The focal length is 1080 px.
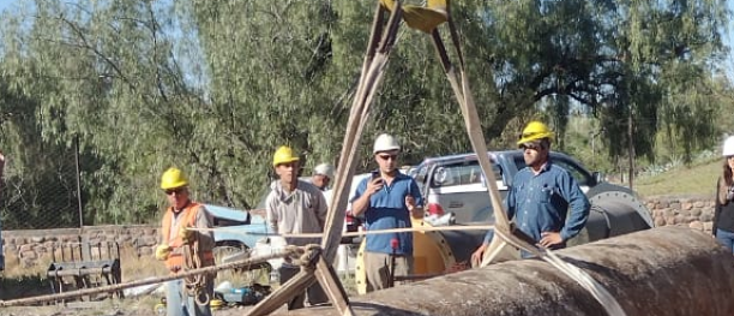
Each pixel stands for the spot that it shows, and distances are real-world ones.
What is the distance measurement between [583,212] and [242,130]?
53.4 ft

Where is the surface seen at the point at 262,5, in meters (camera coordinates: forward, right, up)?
(21.39, -2.05, 2.99)

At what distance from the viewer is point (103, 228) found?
18.8m

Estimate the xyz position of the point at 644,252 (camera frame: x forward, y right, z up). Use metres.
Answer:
(3.89, 1.02, -0.35)

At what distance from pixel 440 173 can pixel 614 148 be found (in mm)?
10909

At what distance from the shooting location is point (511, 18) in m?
22.9

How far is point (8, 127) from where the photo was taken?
28940 millimetres

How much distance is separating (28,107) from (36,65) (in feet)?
25.3

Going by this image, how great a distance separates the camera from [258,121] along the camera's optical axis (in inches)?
845

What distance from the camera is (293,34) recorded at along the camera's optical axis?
70.8ft

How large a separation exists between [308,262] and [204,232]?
424 centimetres

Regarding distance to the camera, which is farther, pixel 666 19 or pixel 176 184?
pixel 666 19

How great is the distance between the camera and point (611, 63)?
2454 centimetres

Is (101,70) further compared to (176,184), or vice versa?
(101,70)

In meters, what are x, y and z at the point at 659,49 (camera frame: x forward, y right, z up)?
(24.09, 6.59, 2.44)

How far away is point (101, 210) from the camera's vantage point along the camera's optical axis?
23.4 m

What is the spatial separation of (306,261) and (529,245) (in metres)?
1.10

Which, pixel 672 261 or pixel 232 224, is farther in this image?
pixel 232 224

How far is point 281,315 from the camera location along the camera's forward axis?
2.84m

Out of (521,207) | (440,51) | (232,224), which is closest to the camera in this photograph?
(440,51)

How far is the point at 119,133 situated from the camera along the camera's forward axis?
21.8 metres

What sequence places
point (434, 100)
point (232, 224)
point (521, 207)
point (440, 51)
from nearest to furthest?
point (440, 51), point (521, 207), point (232, 224), point (434, 100)

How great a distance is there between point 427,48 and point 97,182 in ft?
25.4
